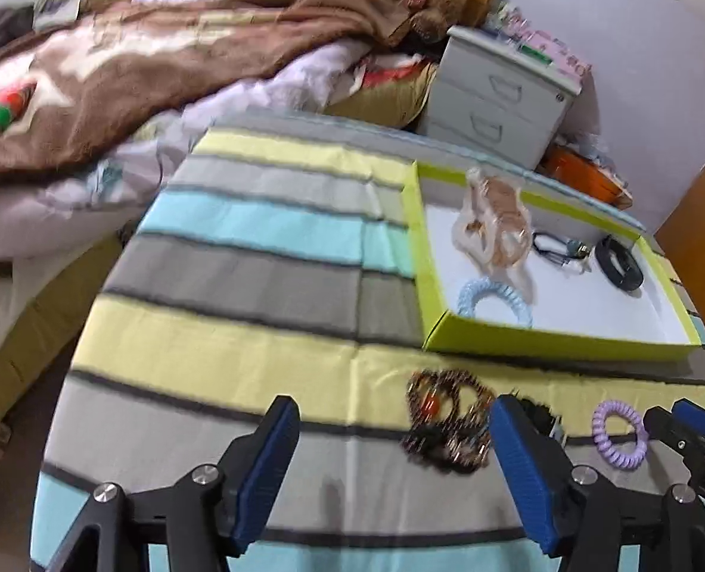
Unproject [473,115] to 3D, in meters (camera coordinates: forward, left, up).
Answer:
(0.943, -0.338, 0.503)

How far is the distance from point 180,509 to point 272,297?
0.143 metres

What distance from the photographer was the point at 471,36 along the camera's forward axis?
31.43 inches

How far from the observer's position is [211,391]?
0.158 m

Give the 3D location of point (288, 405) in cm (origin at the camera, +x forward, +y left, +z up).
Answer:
(10.9, 2.1, -3.7)

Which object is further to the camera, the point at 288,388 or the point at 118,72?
the point at 118,72

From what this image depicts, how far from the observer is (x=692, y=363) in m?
0.243

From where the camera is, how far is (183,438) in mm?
140

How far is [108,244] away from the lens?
40.9 cm

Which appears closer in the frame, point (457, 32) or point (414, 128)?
point (457, 32)

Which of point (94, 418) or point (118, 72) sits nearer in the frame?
point (94, 418)

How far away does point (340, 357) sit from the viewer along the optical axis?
0.184 m

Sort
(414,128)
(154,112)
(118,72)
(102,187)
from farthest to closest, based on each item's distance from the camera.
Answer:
(414,128), (118,72), (154,112), (102,187)

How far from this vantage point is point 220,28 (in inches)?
31.66

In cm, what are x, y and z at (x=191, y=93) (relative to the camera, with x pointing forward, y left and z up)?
(46.1, 24.9, 29.1)

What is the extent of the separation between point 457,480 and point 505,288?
0.132m

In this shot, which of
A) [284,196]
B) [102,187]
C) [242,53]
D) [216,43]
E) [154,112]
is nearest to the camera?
[284,196]

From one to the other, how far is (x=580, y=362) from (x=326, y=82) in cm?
62.3

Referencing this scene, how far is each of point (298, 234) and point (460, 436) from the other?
0.516 ft

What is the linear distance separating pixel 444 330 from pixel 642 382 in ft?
0.619

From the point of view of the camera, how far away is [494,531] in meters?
0.135

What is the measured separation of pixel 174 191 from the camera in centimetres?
24.3

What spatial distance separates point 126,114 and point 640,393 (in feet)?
2.085
